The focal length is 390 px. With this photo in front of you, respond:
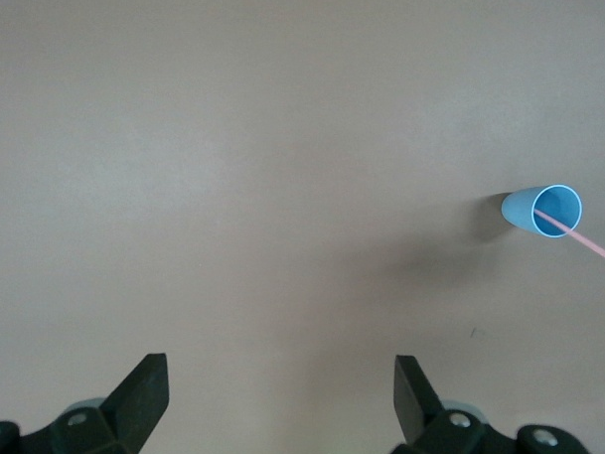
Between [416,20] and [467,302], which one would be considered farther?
[467,302]

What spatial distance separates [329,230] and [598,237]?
0.48 metres

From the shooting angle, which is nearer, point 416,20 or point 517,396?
point 416,20

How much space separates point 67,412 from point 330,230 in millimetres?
552

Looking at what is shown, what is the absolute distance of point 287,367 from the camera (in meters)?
0.67

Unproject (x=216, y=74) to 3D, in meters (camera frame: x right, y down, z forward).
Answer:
(-0.137, -0.243, 0.614)

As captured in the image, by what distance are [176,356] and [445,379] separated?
0.48 m

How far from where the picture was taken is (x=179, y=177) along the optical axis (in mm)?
628

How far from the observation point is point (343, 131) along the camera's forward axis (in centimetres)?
63.2

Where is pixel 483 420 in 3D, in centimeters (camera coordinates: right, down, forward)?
(33.2, 35.6, 69.3)

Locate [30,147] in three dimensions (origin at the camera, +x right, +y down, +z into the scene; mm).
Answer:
(-434, -127, 613)

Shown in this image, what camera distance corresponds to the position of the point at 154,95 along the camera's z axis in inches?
24.16

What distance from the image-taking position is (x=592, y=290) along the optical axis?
68.0 centimetres

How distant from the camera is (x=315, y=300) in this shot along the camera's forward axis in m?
0.66

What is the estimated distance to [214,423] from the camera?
2.211 feet

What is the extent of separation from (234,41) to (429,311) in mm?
555

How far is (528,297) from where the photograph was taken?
676mm

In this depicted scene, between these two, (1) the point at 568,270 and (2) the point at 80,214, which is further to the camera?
(1) the point at 568,270

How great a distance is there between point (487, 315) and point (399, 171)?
0.30 meters

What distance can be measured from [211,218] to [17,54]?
38.7 cm

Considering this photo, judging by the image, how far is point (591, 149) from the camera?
0.65m
